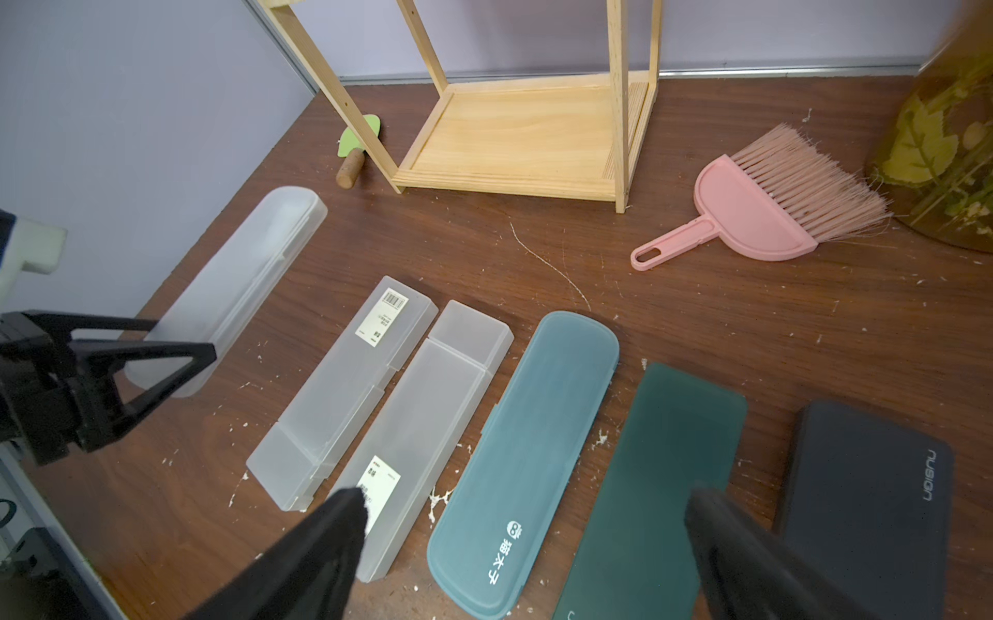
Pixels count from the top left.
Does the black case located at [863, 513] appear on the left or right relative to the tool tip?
Right.

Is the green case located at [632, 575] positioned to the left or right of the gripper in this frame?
Right.

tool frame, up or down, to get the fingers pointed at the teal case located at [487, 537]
Down.

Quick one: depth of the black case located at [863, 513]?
~0.201 m.

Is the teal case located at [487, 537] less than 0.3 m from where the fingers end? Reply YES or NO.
YES.

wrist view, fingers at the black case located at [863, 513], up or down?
Down.

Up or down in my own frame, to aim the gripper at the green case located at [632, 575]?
Down.

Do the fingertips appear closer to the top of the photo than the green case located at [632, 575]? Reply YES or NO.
YES.

